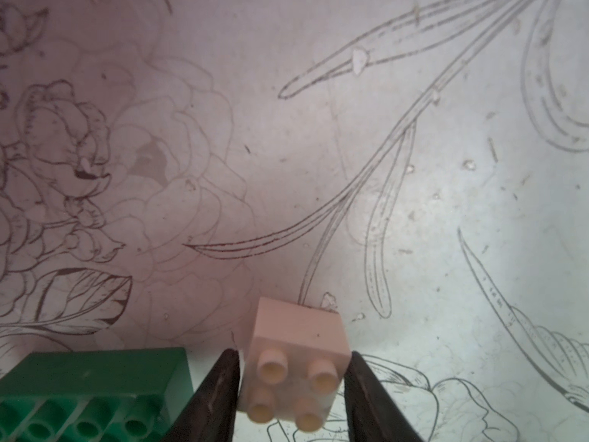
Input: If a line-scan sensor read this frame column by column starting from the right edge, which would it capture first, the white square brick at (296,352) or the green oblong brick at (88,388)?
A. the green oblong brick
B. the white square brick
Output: B
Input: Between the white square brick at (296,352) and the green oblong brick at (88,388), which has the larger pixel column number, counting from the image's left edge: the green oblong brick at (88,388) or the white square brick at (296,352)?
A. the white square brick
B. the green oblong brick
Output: A
